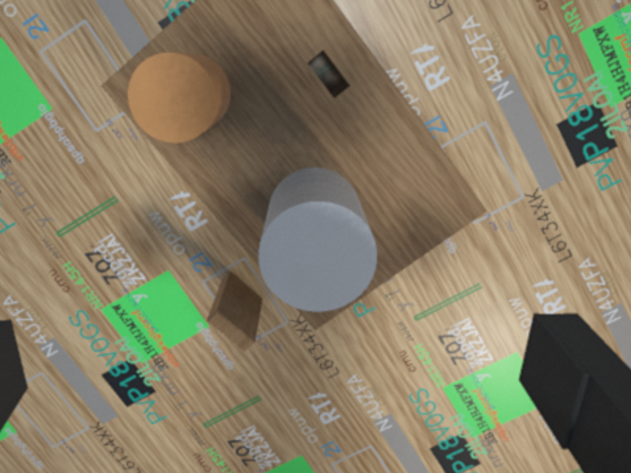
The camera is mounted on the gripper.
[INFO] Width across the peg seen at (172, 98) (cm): 4 cm
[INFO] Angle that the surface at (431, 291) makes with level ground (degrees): 0 deg
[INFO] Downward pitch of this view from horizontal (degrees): 70 deg
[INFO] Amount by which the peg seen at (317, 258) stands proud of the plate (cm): 6 cm
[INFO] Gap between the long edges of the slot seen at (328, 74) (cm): 1 cm
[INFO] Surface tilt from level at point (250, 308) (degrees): 90 deg
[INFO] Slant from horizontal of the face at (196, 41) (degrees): 0 deg
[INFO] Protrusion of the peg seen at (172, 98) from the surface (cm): 4 cm
